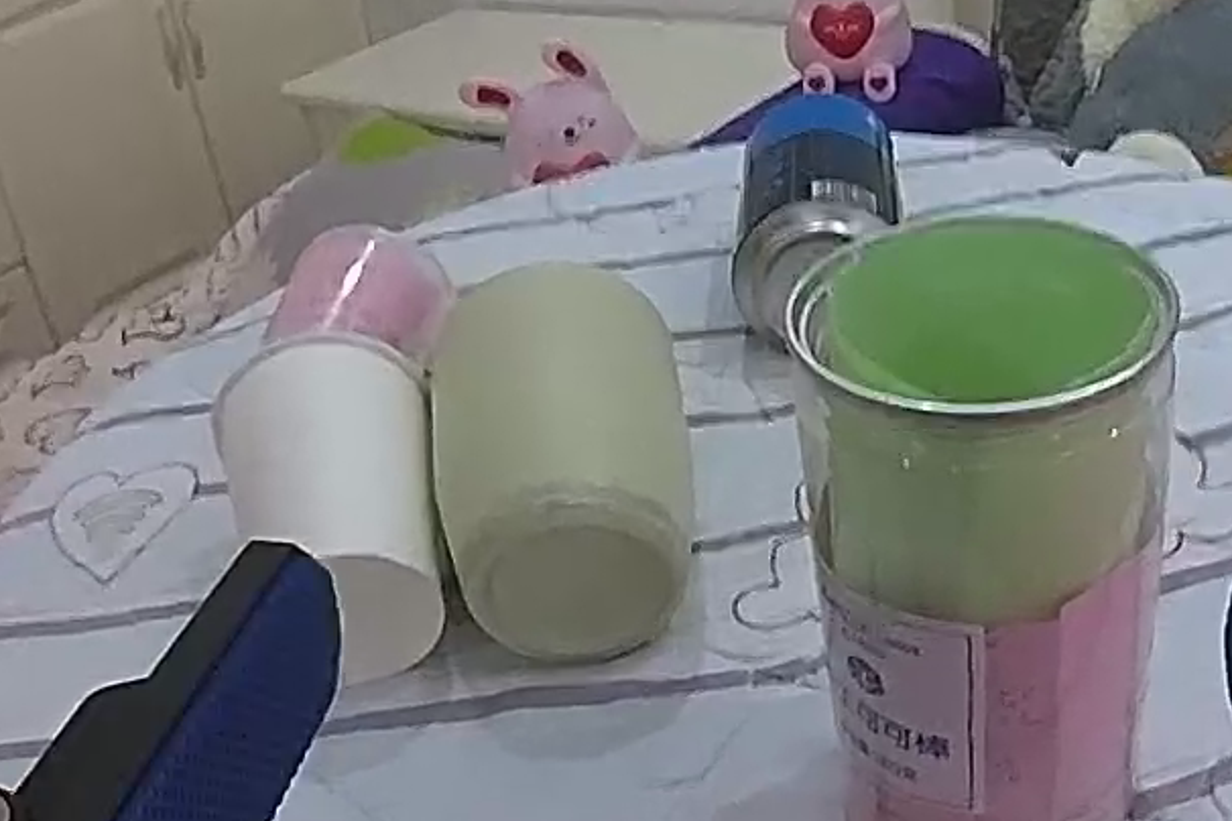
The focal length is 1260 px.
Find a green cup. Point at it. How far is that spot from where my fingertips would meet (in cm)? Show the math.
Where the fingertips would meet: at (788, 575), depth ≈ 12.9 cm
Green cup: at (1043, 417), depth ≈ 18.7 cm
Forward = object depth - fingertip depth = 18.7 - 12.9 = 5.8 cm
Right of the fingertips ≈ 3.9 cm
Down from the fingertips ≈ -0.8 cm
Distance = sqrt(forward^2 + right^2 + down^2) = sqrt(5.8^2 + 3.9^2 + (-0.8)^2) = 7.0 cm
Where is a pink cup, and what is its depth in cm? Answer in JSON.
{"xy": [377, 289], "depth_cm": 43.8}
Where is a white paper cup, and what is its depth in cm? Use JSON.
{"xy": [320, 427], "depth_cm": 33.4}
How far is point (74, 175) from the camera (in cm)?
184.3
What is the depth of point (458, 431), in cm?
33.7
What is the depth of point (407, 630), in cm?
31.6
